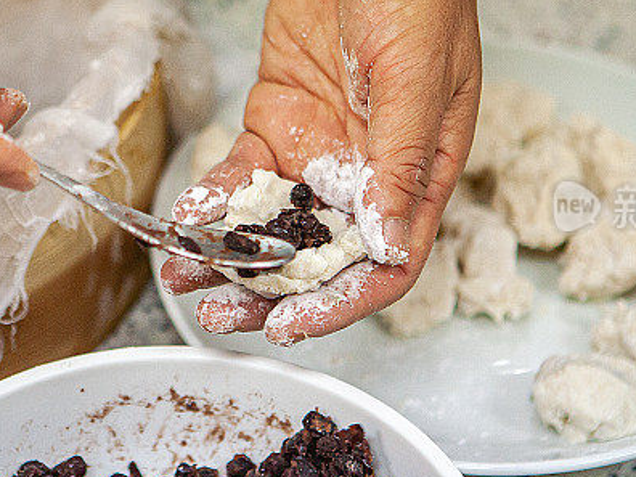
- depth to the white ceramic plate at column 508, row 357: 639 mm
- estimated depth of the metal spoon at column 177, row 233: 545 mm
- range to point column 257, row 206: 577 mm
